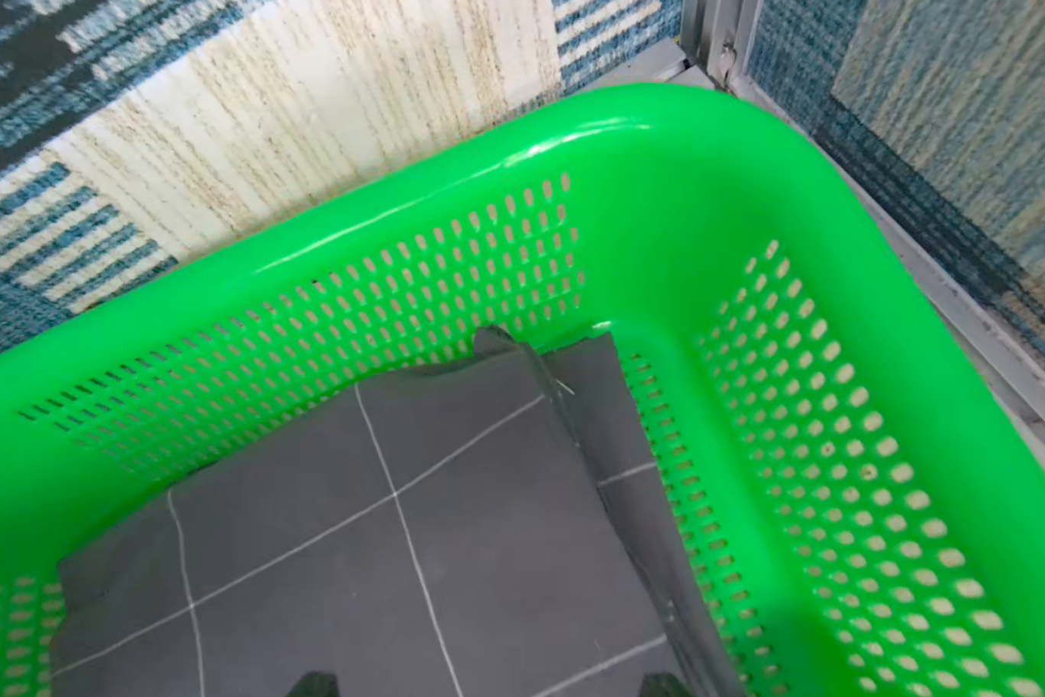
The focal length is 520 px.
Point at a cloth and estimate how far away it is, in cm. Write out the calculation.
Location: (401, 550)
Edges: (67, 607), (701, 604)
Apparent size = sqrt((701 - 67)^2 + (607 - 604)^2) = 634 px
Real size ≈ 27.3 cm
Depth = focal length * real size / apparent size = 520 * 27.3 / 634 = 22.4 cm
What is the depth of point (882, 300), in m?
0.140
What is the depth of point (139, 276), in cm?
30.4
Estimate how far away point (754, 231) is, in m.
0.172
